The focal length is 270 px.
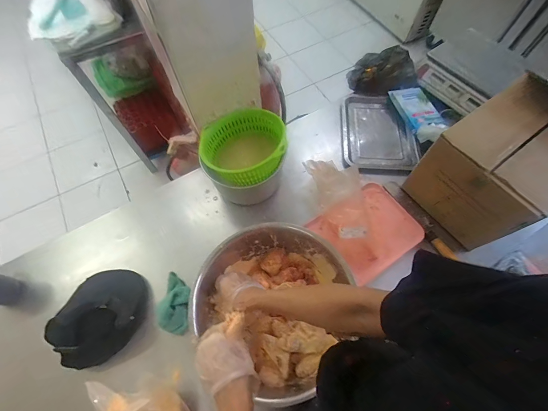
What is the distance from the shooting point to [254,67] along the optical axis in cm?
66.8

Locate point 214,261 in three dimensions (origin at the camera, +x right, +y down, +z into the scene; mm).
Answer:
(-137, 129, 617)

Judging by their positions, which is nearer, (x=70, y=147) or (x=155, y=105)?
(x=155, y=105)

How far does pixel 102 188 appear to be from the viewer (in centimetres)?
187.3

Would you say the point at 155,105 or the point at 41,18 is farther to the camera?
the point at 155,105

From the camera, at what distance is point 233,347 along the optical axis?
1.528 ft

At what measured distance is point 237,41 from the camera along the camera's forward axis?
1.935 ft

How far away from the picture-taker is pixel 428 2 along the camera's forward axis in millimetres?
1887

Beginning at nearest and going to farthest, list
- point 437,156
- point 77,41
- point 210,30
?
point 210,30 → point 437,156 → point 77,41

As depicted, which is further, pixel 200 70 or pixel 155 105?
pixel 155 105

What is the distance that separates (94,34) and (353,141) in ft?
3.744

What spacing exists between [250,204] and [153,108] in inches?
46.95

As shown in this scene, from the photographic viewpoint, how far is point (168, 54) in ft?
1.833

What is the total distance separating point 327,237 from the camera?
0.751 metres

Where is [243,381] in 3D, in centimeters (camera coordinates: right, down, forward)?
(-4.7, 27.7, 42.5)

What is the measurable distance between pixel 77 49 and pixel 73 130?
1.158m

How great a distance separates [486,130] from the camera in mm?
698

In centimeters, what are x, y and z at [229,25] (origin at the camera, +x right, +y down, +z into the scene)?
(-9.2, -37.0, 55.4)

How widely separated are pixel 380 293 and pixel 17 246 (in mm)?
2172

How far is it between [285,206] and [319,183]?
0.129m

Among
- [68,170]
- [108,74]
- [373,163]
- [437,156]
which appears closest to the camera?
[437,156]

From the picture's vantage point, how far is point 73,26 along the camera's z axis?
1.108m

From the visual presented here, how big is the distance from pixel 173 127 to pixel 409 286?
5.458 ft
